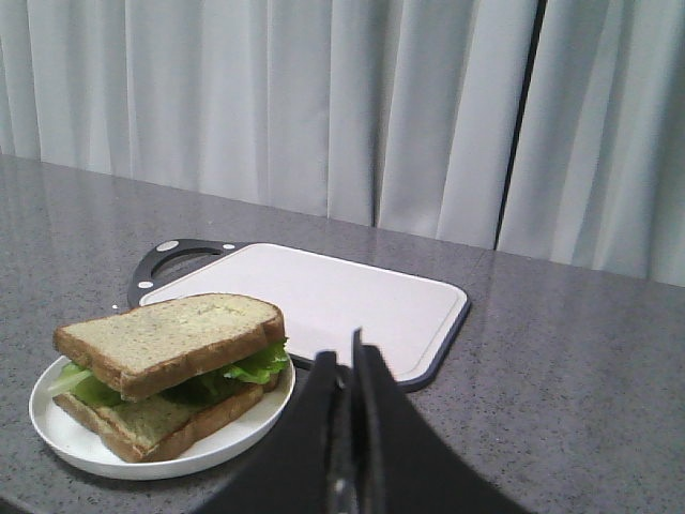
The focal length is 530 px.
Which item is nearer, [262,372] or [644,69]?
[262,372]

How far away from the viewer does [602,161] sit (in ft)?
2.341

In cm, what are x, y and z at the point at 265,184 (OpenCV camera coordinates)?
(-12.9, -10.6, 92.9)

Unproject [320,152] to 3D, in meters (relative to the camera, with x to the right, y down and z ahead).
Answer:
(-0.031, -0.151, 0.865)

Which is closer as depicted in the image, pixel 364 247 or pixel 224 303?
pixel 224 303

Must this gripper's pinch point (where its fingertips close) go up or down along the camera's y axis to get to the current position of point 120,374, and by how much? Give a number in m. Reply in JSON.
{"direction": "down", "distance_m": 0.044}

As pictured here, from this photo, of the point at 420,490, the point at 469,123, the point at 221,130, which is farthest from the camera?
the point at 221,130

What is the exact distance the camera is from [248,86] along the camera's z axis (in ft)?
2.907

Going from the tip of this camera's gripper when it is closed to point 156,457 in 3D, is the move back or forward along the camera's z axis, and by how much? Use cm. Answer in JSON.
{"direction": "forward", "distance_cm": 20.8}

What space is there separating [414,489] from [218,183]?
3.115ft

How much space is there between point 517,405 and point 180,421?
0.261 metres

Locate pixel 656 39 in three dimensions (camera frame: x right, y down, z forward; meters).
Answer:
(0.382, -0.247, 0.639)

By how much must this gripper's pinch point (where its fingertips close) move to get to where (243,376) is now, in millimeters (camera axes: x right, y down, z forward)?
(-69, 59, 247)

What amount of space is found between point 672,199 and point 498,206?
0.710ft

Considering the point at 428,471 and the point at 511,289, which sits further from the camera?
the point at 511,289

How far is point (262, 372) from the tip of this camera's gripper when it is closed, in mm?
278

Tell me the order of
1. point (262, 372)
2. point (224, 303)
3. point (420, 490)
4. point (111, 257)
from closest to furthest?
point (420, 490) → point (262, 372) → point (224, 303) → point (111, 257)

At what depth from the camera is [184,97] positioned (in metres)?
0.950

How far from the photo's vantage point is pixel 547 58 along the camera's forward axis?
686 millimetres

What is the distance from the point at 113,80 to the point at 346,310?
71.8cm

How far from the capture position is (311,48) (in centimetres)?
82.0

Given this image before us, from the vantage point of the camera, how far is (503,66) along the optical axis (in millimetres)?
713

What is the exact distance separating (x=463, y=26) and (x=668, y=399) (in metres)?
0.536

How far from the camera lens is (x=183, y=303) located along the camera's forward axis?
43.6 centimetres

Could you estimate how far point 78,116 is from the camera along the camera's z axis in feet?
3.467

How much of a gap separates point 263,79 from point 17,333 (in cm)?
54.5

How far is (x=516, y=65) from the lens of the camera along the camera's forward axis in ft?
2.328
